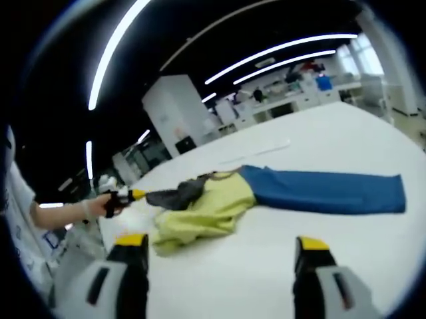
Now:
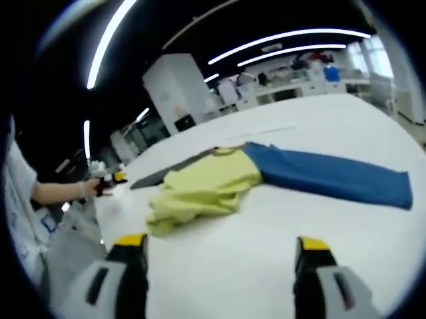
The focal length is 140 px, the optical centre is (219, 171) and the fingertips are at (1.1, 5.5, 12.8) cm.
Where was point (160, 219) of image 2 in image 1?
[164, 239]
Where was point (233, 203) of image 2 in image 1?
[230, 225]
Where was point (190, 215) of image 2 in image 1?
[191, 236]
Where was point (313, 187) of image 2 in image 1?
[306, 205]
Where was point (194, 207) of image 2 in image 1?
[195, 229]
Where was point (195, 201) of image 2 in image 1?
[196, 222]
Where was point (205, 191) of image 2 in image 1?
[204, 215]
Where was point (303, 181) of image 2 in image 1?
[296, 200]
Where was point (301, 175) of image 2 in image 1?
[292, 195]
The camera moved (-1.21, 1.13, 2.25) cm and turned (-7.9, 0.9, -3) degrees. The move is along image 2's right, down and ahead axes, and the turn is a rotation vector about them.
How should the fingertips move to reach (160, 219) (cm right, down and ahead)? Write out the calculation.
Same point in image 1: (164, 239)
Lens distortion: too large to triangulate
Depth by eye ~ 23.1 cm
Right of the camera ~ -10.9 cm
Down from the camera ~ 8.8 cm
Offset = (right, down, depth) - fingertips = (-10.9, 8.8, 23.1) - (1.1, 5.5, 12.8) = (-12.0, 3.3, 10.3) cm
Is that point where the fingertips would close? no
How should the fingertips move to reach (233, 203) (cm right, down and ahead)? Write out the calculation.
Same point in image 1: (230, 225)
Lens distortion: small
Corrected for the turn = (230, 225) rotated by (7.9, -0.9, 3) degrees = (225, 204)
Disparity in x = 225 - 233 = -8 px, too small to triangulate
Depth by eye ~ 22.9 cm
Right of the camera = (x - centre x) * depth / focal length = (233 - 219) * 22.9 / 140 = 2.3 cm
Down from the camera = (y - centre y) * depth / focal length = (203 - 171) * 22.9 / 140 = 5.2 cm
Offset = (right, down, depth) - fingertips = (2.3, 5.2, 22.9) - (1.1, 5.5, 12.8) = (1.2, -0.3, 10.1) cm
Is that point where the fingertips would close? no
